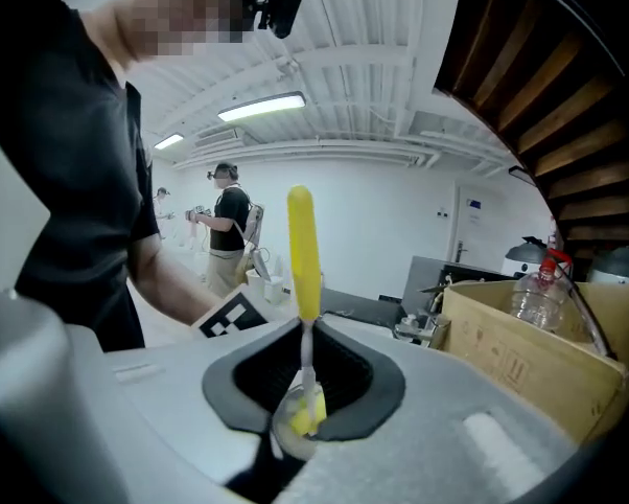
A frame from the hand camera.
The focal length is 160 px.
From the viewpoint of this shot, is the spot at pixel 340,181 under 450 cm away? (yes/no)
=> yes
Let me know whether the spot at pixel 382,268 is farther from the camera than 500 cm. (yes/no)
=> no
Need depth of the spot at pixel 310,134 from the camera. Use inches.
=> ~90.4 in
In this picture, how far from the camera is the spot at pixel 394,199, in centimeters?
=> ~220.7 cm
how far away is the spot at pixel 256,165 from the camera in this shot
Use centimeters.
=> ~284.1 cm
